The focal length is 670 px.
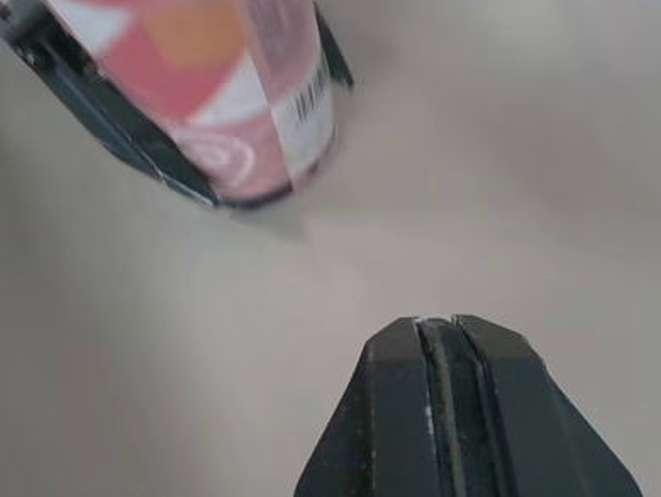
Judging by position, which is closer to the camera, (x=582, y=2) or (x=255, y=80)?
(x=255, y=80)

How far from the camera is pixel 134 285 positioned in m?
0.21

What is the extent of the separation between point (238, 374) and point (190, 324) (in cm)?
2.2

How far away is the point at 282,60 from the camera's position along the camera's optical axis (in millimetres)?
163

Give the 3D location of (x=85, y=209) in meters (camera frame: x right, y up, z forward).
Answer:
(-0.080, 0.013, 0.223)

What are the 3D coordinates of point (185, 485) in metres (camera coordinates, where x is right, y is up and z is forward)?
(-0.039, -0.064, 0.178)

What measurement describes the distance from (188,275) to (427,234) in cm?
7.3

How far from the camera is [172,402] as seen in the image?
0.19 m

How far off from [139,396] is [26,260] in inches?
2.54

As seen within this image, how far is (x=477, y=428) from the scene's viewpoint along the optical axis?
67 mm

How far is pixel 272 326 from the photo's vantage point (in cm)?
19.1

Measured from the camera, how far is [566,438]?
66mm

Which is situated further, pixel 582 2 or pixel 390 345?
pixel 582 2

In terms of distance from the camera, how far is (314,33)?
6.67 inches

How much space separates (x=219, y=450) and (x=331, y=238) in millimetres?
68

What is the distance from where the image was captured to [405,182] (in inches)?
7.86

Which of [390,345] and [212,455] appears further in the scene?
[212,455]

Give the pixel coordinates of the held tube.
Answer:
(202, 34)
